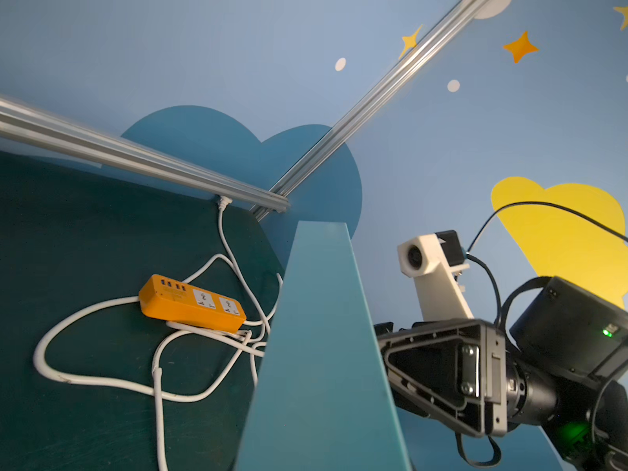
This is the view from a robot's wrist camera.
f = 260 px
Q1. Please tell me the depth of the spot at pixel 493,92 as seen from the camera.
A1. 57.4 cm

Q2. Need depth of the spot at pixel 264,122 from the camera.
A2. 55.2 cm

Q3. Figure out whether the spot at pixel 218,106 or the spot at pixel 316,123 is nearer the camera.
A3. the spot at pixel 218,106

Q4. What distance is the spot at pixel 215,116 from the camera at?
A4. 48.6 cm

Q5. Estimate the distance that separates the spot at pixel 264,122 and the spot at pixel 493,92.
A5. 48.8 cm

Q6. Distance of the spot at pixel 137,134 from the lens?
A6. 43.4 cm

